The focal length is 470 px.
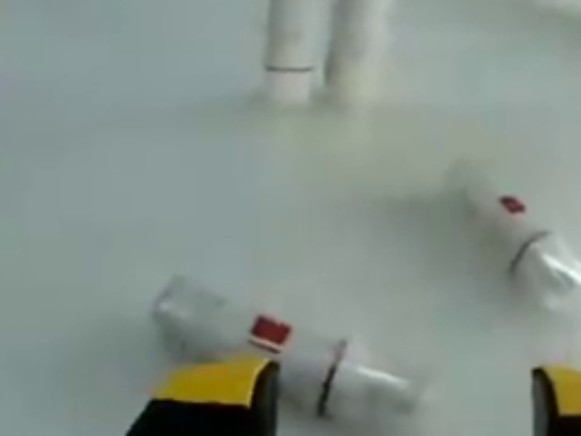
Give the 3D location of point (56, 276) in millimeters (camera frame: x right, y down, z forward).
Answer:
(-131, 35, 237)

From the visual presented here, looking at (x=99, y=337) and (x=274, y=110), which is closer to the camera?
(x=99, y=337)

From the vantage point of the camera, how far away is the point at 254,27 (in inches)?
20.84

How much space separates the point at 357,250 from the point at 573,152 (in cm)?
25.3

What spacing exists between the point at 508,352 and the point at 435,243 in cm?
8.5

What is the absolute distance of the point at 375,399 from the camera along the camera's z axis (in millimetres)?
177

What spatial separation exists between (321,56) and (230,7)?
272mm

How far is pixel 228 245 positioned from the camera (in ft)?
0.876

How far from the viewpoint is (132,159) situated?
32.0cm

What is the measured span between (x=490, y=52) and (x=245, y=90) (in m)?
0.357

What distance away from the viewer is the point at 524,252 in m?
0.241

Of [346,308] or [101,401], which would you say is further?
[346,308]

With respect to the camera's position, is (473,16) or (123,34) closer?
(123,34)

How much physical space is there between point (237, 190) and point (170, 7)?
1.268ft

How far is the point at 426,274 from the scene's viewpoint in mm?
258

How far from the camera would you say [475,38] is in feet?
1.927

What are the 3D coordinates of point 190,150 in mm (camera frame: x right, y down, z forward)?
(-73, -46, 333)

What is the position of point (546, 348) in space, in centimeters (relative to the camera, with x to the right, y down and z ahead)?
(13.1, 7.4, 21.7)

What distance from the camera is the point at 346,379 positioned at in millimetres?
178

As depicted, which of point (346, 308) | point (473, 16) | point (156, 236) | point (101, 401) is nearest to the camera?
point (101, 401)

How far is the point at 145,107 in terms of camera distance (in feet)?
1.221

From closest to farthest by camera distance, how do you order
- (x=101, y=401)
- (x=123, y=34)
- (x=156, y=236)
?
(x=101, y=401) < (x=156, y=236) < (x=123, y=34)

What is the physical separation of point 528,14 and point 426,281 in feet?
2.553
